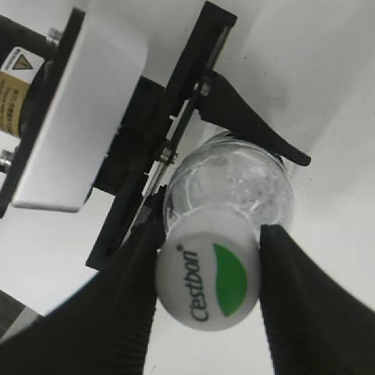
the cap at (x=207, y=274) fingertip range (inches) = 0.8
